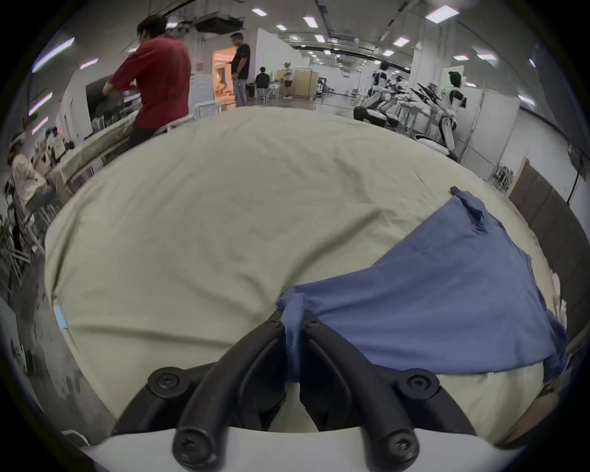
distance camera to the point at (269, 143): 34.2 centimeters.
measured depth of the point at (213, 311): 11.1 centimeters.
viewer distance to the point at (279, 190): 21.8 centimeters.
